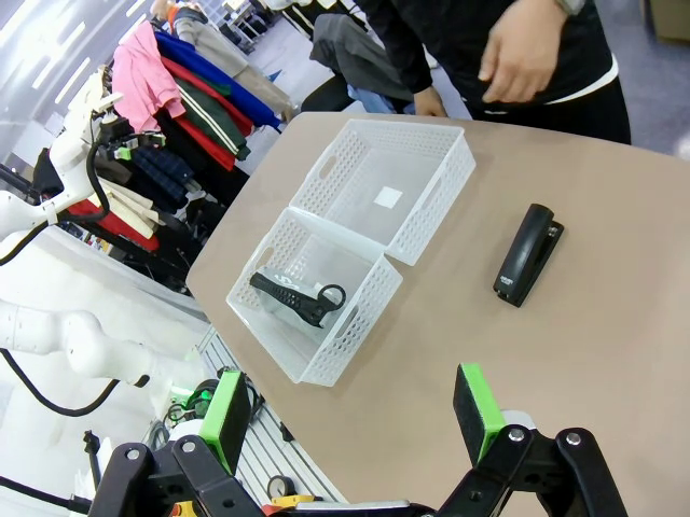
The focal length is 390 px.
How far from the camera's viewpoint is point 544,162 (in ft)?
1.624

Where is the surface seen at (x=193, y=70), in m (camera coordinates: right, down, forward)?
(-0.759, -0.977, 1.692)

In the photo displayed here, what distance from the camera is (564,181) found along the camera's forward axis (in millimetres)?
462

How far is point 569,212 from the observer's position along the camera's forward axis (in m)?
0.439

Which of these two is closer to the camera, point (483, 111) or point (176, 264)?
point (483, 111)

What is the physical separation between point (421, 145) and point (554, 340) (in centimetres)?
39.2

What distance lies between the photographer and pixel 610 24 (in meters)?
1.591

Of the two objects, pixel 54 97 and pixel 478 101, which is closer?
pixel 478 101

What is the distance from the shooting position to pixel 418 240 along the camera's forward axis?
21.59 inches

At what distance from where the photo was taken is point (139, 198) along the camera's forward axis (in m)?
1.848

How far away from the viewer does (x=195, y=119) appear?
1.762 metres

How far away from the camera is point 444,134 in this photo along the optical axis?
0.560 meters

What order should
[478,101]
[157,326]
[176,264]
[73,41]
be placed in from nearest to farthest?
[478,101], [157,326], [176,264], [73,41]

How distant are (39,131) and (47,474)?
13.422ft

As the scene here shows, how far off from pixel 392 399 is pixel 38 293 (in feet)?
5.933

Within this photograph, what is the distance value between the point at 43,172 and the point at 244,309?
1.664 m

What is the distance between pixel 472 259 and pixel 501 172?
145 millimetres

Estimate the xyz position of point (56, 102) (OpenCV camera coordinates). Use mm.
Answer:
(-3544, -2000, 3571)

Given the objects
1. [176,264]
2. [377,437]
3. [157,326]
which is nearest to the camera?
[377,437]

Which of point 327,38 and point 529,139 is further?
point 327,38

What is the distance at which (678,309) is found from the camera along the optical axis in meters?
0.302

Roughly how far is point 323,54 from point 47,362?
2334 millimetres

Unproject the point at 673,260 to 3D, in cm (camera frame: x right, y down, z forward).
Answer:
(36.4, -0.6, 32.6)
